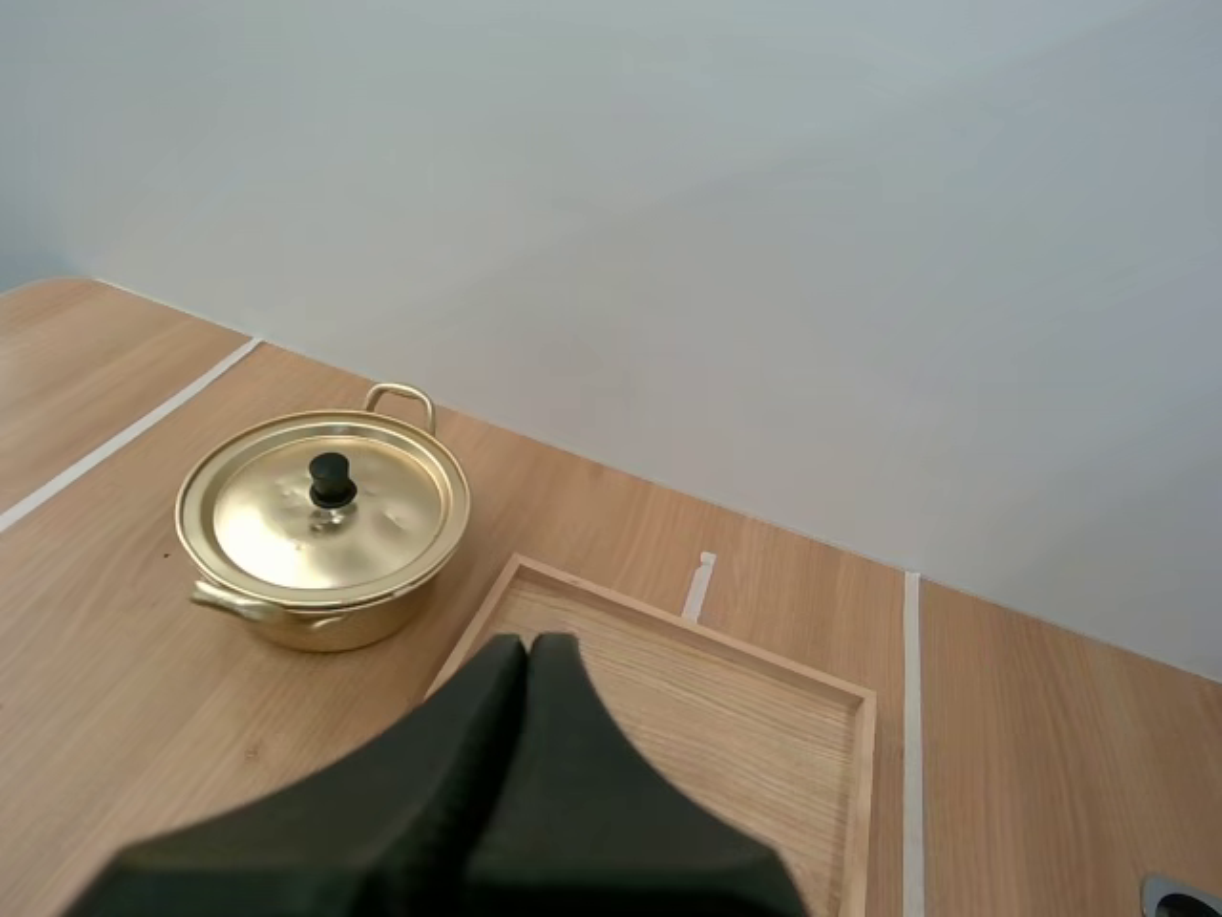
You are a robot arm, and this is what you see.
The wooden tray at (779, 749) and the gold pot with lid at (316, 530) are 30.8 centimetres apart.
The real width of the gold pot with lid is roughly 15.9 centimetres.
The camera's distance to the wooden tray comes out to 45.2 centimetres.
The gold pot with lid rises 9.8 centimetres from the tabletop.
